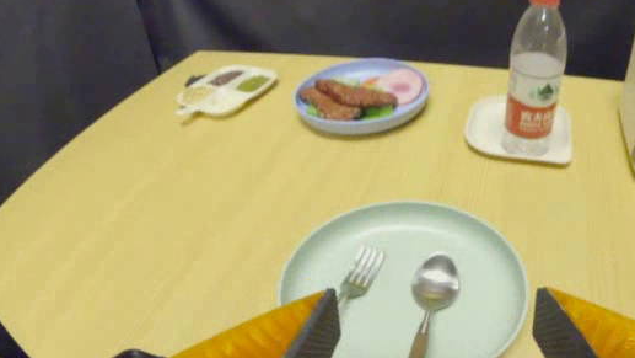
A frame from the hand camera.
**Question:** Where along the depth axis is the metal spoon at pixel x=420, y=335, counting from the camera?
[1] 0.173m
[2] 0.289m
[3] 0.062m
[4] 0.103m
**Answer:** [2]

**Question:** Depth to the pale green plate at pixel x=468, y=249, please.
[1] 0.486m
[2] 0.345m
**Answer:** [2]

**Question:** What's the range from the camera to the metal fork at pixel x=361, y=272?
[1] 0.356m
[2] 0.177m
**Answer:** [1]

